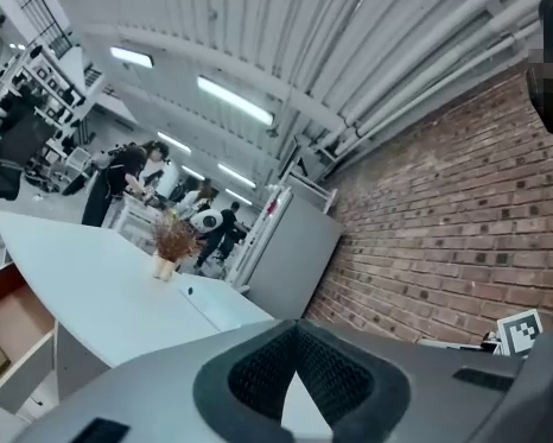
The z-distance from the camera to the point at (382, 181) is 1.35 metres.
The point at (423, 293) lies at roughly 0.59 metres from the camera.
Between the point at (344, 158) and the point at (334, 111), the one more in the foreground is the point at (334, 111).
Of the point at (387, 318) and the point at (438, 118), the one in front from the camera's view is the point at (387, 318).
The depth of the point at (237, 135) is 3.97 metres.
The real-world distance between the point at (344, 158) and the point at (237, 135) is approximately 2.56 metres.
